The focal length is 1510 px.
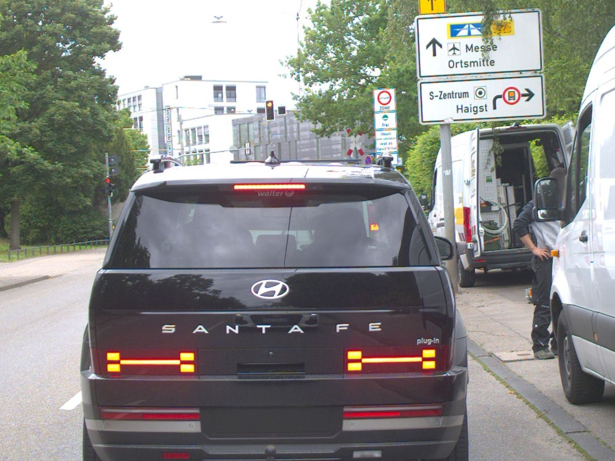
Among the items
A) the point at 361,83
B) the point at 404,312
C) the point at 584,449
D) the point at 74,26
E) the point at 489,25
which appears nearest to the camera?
the point at 404,312

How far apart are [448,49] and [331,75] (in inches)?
1560

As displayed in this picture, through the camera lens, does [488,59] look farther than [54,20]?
No

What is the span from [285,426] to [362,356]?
458 millimetres

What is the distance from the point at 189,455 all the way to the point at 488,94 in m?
17.9

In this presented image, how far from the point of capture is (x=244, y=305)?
6.67 meters

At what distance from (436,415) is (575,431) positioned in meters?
3.36

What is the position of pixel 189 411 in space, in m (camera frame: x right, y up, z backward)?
(-0.52, -0.79, -6.65)

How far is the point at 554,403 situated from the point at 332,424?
4.77 m

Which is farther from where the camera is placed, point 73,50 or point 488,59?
point 73,50

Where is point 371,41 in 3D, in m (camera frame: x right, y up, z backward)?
(2.75, 8.11, -65.32)

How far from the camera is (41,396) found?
12.1m

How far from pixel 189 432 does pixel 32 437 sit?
11.9 ft

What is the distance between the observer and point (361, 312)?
669 centimetres

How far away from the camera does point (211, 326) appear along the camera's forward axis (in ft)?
21.8

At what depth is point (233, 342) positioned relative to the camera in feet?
21.4

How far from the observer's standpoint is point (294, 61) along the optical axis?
63.6m

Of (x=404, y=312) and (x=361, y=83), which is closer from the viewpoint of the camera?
(x=404, y=312)

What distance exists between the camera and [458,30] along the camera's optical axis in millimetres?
24009

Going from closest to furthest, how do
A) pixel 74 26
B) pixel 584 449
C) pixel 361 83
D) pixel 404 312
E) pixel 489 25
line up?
pixel 404 312, pixel 584 449, pixel 489 25, pixel 74 26, pixel 361 83

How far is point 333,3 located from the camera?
64303 millimetres

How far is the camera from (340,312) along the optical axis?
21.7ft

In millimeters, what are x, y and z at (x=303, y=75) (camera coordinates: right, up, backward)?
(-177, 6511, -63985)
